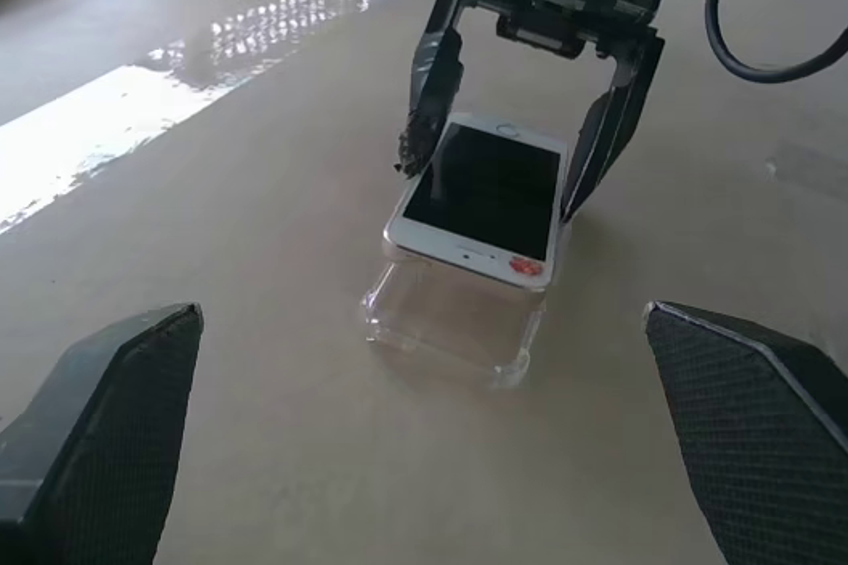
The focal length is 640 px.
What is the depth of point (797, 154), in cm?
32.8
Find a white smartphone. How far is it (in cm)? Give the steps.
Position in the image: (479, 212)
Opposite edges: (420, 175), (558, 219)
Span in pixels = √((558 - 420)² + (219 - 175)²) = 145 px
Actual span ≈ 5.4 cm
Distance from the camera = focal length · actual span / span in pixels = 640 · 5.4 / 145 = 23.8 cm
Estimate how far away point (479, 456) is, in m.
0.184
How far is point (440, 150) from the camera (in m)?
0.254
